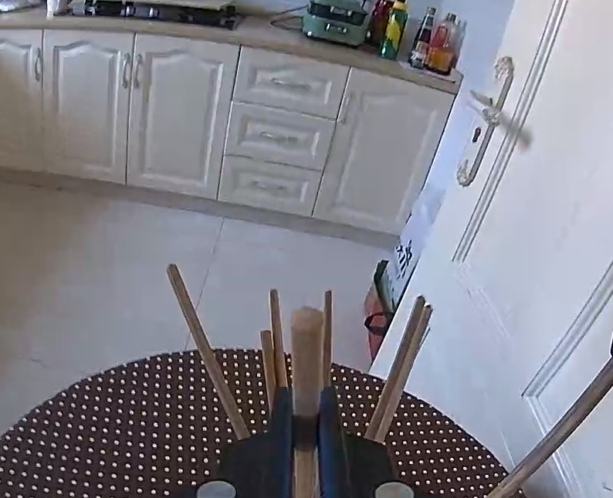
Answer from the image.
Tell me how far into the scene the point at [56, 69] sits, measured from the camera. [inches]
Around 62.1 in.

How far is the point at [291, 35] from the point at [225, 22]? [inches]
About 10.3 in.

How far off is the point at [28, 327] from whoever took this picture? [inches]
The camera is 49.7 in from the point at [28, 327].

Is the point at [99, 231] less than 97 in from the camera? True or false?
True.

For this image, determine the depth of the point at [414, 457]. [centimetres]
43.5 cm, roughly.

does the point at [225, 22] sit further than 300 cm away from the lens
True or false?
False.

